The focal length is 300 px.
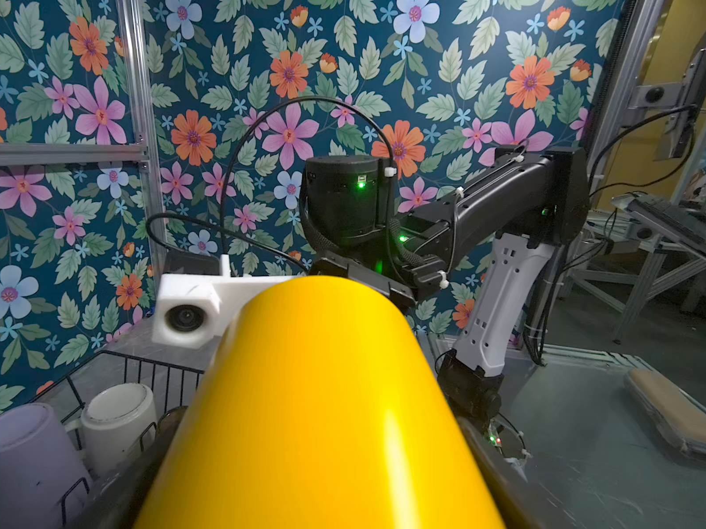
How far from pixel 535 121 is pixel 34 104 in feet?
3.14

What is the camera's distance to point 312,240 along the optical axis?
0.24 m

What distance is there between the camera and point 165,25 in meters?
0.63

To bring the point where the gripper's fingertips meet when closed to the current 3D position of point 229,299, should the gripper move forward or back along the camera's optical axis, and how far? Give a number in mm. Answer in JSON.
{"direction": "forward", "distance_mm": 78}

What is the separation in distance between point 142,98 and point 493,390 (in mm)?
923

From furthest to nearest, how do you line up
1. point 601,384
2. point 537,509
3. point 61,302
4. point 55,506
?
point 601,384, point 61,302, point 55,506, point 537,509

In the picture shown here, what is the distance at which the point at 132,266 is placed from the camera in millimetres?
714

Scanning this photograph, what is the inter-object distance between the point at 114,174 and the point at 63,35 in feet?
0.81

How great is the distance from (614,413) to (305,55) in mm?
948

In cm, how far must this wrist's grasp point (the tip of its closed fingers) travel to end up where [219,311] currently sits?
10.4

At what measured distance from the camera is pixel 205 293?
0.16 meters

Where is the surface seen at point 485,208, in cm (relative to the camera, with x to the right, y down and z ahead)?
(13.9, -5.6, 33.3)

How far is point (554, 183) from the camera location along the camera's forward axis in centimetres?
37.9

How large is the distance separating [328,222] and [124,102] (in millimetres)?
731

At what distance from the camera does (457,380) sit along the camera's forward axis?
475 mm

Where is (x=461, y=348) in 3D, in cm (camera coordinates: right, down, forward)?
(16.1, 12.0, 46.8)

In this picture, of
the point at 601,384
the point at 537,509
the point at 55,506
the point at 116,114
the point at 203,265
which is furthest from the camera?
the point at 601,384

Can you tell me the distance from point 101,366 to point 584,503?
875mm

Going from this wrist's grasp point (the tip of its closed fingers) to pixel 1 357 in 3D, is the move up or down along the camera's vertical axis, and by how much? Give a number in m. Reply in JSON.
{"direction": "down", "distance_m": 0.096}

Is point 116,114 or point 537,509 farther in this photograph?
point 116,114

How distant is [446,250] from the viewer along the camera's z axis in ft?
1.00

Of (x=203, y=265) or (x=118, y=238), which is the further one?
(x=118, y=238)

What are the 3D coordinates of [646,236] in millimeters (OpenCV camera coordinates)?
(696, -61, 786)

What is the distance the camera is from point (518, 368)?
0.74m

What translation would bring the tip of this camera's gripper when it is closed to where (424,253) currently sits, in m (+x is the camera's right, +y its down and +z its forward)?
(0.075, -0.061, 0.193)

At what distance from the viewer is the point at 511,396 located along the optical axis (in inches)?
25.60

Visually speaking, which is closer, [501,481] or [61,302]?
[501,481]
